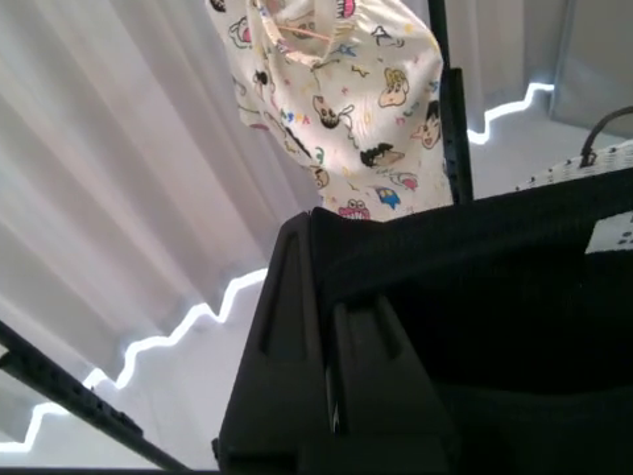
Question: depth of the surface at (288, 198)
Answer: 140 cm

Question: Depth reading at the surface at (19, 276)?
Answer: 106 cm

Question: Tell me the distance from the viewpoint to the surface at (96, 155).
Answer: 101 cm

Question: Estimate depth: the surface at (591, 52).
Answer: 148 cm

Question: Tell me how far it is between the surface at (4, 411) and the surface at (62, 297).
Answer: 42 cm

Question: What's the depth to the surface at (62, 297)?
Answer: 117 cm

